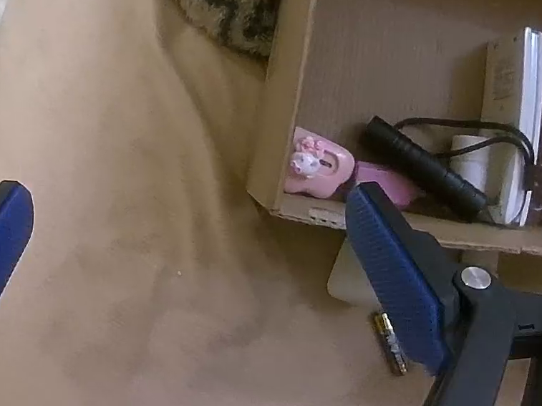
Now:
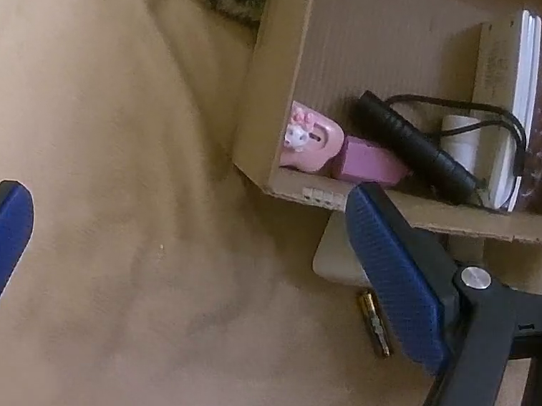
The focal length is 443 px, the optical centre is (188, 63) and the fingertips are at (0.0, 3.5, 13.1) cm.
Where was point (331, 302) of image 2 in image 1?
[347, 322]
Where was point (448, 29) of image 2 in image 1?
[455, 51]
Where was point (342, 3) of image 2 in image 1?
[350, 32]
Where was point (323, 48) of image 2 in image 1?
[332, 77]
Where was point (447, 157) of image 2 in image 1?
[456, 176]
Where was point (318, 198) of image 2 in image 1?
[323, 218]
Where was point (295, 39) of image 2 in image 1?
[296, 66]
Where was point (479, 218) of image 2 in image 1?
[490, 234]
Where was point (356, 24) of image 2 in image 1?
[364, 52]
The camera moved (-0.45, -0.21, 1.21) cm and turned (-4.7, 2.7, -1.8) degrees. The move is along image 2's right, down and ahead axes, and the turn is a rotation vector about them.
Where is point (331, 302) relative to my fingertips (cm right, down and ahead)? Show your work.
In image 1: (347, 322)
Lens distortion: too large to triangulate
Estimated depth ≈ 20.5 cm
Right of the camera ≈ 7.7 cm
Down from the camera ≈ 12.9 cm
Offset = (right, down, depth) - fingertips = (7.7, 12.9, 20.5) - (0.0, 3.5, 13.1) = (7.7, 9.4, 7.4) cm
If I closed now, would that point be between the fingertips? no
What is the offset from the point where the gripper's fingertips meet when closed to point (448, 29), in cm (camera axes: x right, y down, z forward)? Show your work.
In image 1: (455, 51)
Lens distortion: too large to triangulate
Estimated depth ≈ 25.7 cm
Right of the camera ≈ 17.2 cm
Down from the camera ≈ -2.2 cm
Offset = (right, down, depth) - fingertips = (17.2, -2.2, 25.7) - (0.0, 3.5, 13.1) = (17.2, -5.7, 12.6) cm
If I closed now, would that point be between the fingertips? no
